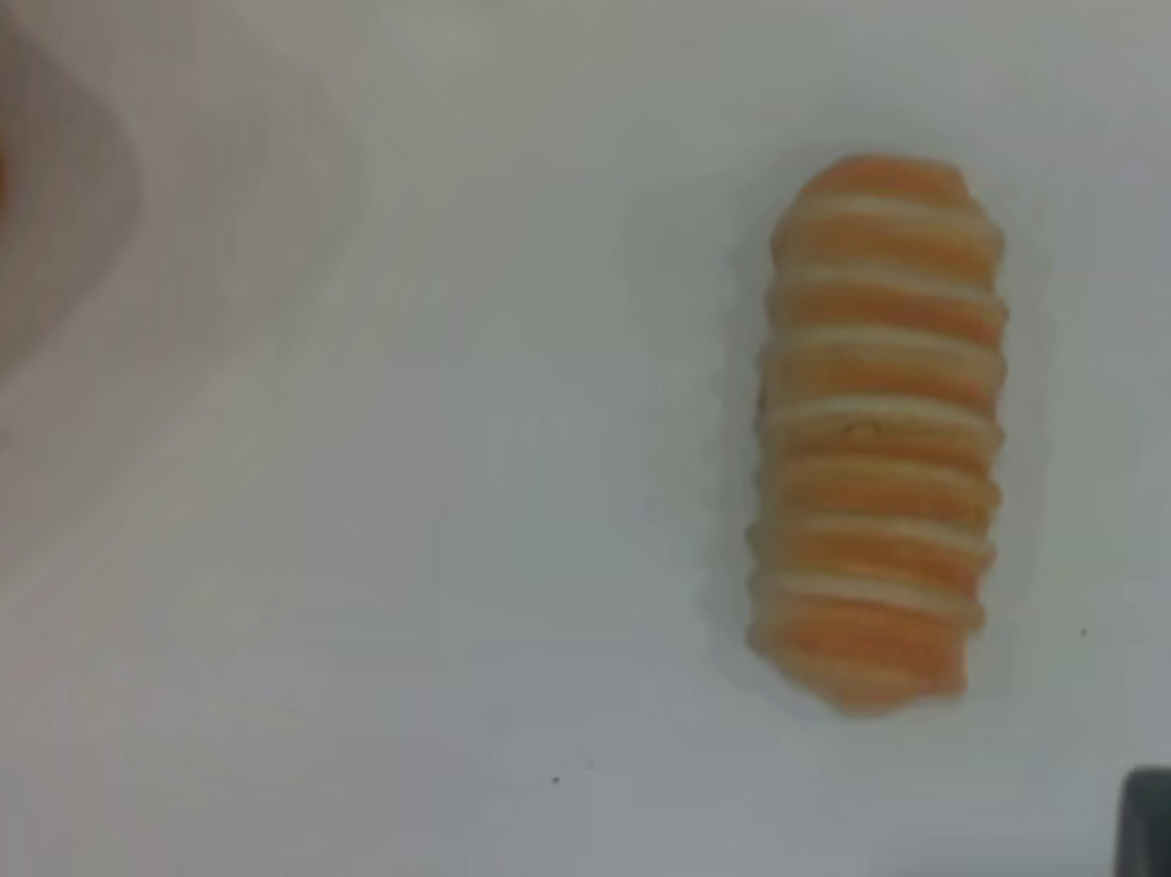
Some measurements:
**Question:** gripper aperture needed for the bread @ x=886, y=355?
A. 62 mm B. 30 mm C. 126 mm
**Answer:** A

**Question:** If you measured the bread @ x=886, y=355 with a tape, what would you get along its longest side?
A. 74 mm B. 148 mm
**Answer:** B

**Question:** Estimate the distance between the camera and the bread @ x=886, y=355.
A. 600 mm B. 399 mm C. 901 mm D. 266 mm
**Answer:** B

